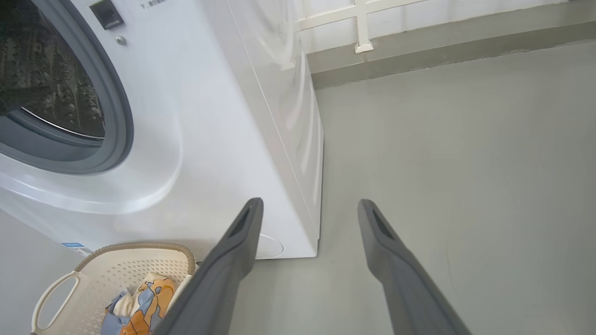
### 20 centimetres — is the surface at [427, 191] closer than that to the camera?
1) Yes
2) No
2

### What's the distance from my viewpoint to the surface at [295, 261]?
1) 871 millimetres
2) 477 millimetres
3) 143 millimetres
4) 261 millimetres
2

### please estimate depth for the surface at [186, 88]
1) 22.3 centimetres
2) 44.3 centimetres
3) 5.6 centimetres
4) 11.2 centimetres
1

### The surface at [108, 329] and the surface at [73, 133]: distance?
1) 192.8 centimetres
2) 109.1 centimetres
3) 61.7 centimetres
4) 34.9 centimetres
4

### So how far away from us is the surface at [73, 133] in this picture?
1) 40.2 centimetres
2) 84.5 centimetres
1

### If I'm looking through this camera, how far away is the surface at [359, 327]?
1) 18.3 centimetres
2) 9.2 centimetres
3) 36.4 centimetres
3

